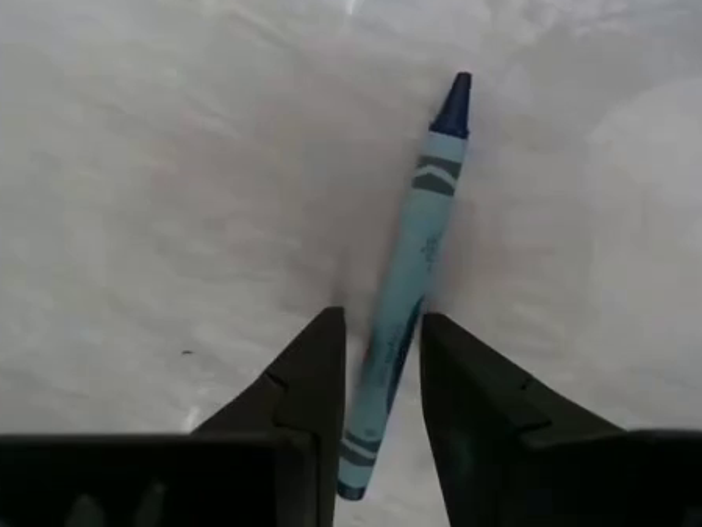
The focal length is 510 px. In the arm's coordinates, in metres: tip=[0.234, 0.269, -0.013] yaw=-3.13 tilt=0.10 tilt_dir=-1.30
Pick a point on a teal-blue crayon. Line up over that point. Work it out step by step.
Teal-blue crayon: at (408, 261)
Spot straight below the gripper: (379, 334)
Gap right in the picture ≈ 0.004 m
Gap up in the picture ≈ 0.019 m
Picture right, in the arm's axes = (cos(yaw), sin(yaw)) = (cos(-3.13), sin(-3.13)) = (-1.000, -0.012)
Picture up, in the arm's axes = (-sin(yaw), cos(yaw)) = (0.012, -1.000)
Move = gap right × picture right + gap up × picture up = 0.004 × (-1.000, -0.012) + 0.019 × (0.012, -1.000) = (-0.004, -0.019) m
Target = tip + move = (0.234, 0.269) + (-0.004, -0.019) = (0.230, 0.250) m
Distance to move = √((-0.004)² + (-0.019)²) = 0.019 m
Lined up already (within 0.02 m)? 0.019 < 0.02, so yes
